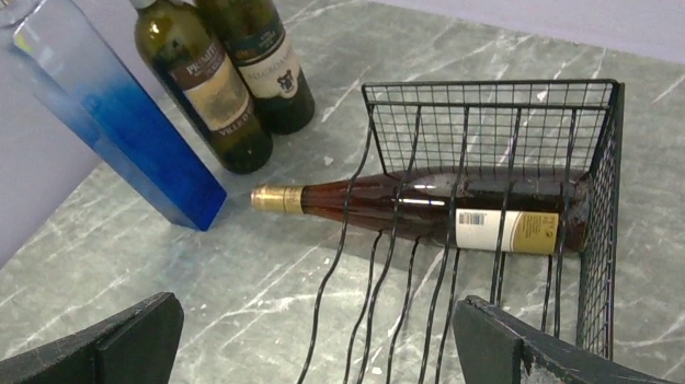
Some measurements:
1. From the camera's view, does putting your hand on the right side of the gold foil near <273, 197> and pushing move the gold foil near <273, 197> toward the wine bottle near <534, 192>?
No
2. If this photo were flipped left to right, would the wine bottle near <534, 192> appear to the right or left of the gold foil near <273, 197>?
Left
